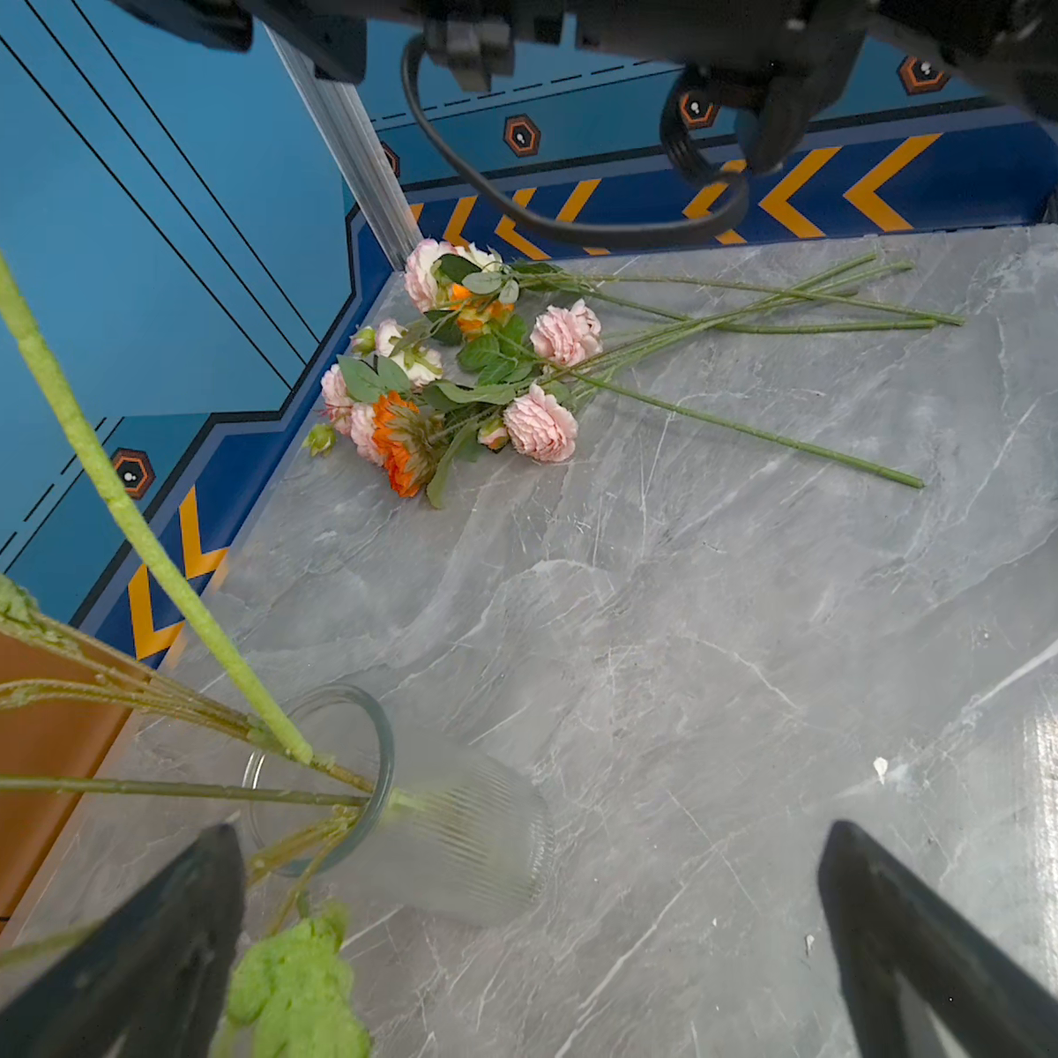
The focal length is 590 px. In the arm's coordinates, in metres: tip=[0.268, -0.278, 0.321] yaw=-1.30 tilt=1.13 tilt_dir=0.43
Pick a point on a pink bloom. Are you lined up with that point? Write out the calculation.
Pink bloom: pixel (540, 424)
Where the gripper would land, going straight down: (700, 950)
Gap right in the picture ~ -0.071 m
Gap up in the picture ~ 0.351 m
Picture right, in the arm's axes = (cos(yaw), sin(yaw)) = (cos(-1.30), sin(-1.30)) = (0.267, -0.964)
Picture up, in the arm's axes = (-sin(yaw), cos(yaw)) = (0.964, 0.267)
Move = gap right * picture right + gap up * picture up = -0.071 * (0.267, -0.964) + 0.351 * (0.964, 0.267) = (0.319, 0.162) m
Goal = tip + move = (0.268, -0.278) + (0.319, 0.162) = (0.587, -0.116) m
Length of the move = sqrt(0.319**2 + 0.162**2) = 0.358 m
Lined up (within 0.02 m)? 0.358 >= 0.02, so no
